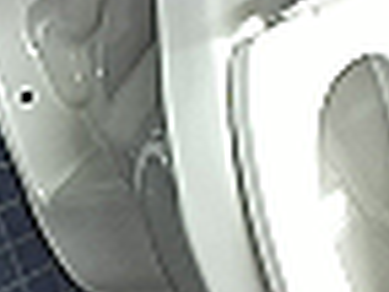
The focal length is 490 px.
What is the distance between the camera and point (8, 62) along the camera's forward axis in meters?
0.635

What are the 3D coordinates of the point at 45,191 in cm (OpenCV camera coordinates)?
(-20.1, 6.2, 64.6)

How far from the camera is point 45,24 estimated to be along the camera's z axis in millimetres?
647

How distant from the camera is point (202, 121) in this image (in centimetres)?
32.1

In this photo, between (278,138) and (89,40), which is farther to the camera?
(89,40)

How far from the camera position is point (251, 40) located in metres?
0.326

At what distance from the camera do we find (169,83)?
12.79 inches

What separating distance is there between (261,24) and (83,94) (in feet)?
1.264

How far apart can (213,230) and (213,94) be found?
3.63 inches

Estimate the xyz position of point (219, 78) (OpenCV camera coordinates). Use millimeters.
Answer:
(15, -42, 317)

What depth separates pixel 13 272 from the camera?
2.074ft

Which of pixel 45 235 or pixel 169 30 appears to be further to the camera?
pixel 45 235

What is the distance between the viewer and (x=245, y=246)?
334 mm

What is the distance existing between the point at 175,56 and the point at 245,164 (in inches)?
3.31

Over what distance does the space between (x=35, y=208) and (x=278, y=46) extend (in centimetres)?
44.2

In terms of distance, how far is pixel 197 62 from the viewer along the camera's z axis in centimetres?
31.9

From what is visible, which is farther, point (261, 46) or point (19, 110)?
point (19, 110)

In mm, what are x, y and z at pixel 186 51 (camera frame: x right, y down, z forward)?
(-6, -60, 321)

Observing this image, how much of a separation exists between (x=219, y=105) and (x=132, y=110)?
15.3cm

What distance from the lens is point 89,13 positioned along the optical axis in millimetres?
600
